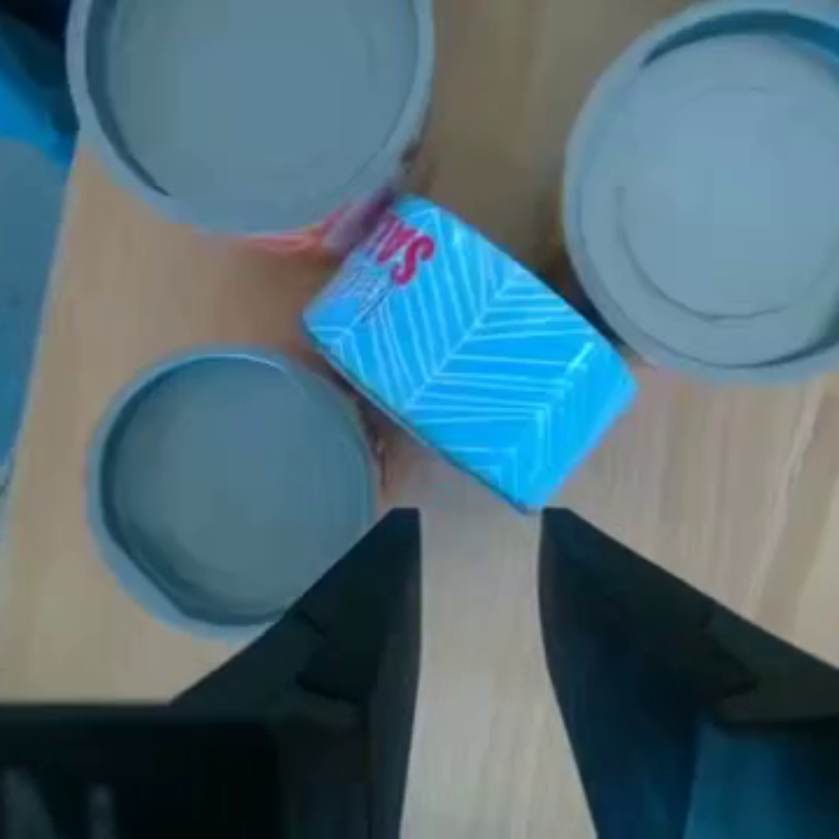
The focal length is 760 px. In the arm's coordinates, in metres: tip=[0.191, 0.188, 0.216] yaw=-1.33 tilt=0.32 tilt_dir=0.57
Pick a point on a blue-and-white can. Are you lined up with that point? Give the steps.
Blue-and-white can: pixel (474, 357)
Where the gripper would land: (491, 512)
Error right in the image ≈ -0.004 m
Error up in the image ≈ 0.028 m
Image right, in the arm's axes = (cos(yaw), sin(yaw)) = (cos(-1.33), sin(-1.33)) = (0.238, -0.971)
Image up, in the arm's axes = (-sin(yaw), cos(yaw)) = (0.971, 0.238)
Move = error right × image right + error up × image up = -0.004 × (0.238, -0.971) + 0.028 × (0.971, 0.238) = (0.026, 0.011) m
Target = tip + move = (0.191, 0.188) + (0.026, 0.011) = (0.217, 0.199) m
Length of the move = √(0.026² + 0.011²) = 0.028 m
Lined up (within 0.02 m)? 0.028 ≥ 0.02, so no
